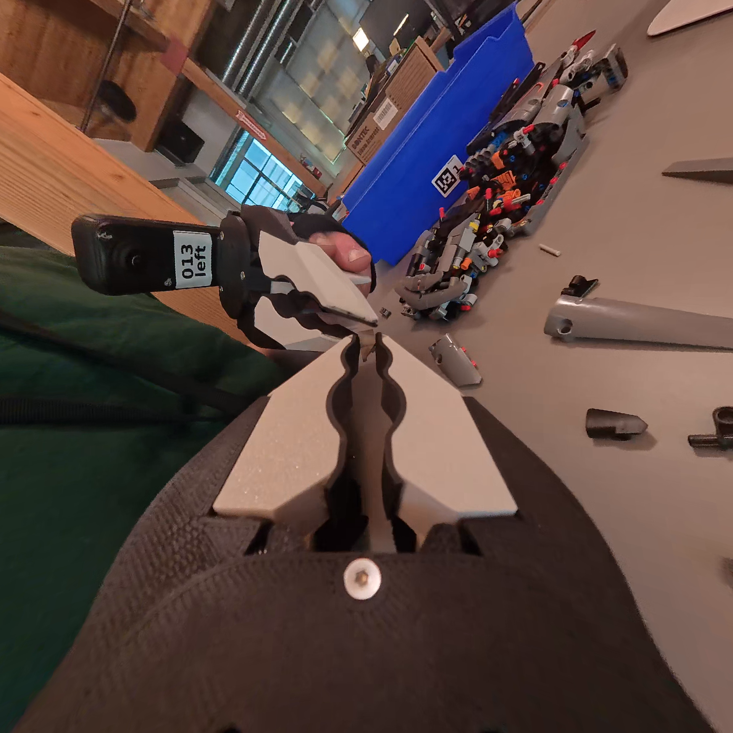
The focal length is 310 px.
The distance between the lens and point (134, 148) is 162.5 inches.
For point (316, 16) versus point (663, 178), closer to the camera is point (663, 178).
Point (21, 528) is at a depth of 5.7 inches.
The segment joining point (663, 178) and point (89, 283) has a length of 14.0 inches.
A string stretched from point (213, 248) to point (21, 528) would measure 7.6 inches.
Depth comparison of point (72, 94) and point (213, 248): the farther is point (72, 94).
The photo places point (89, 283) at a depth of 7.1 inches.
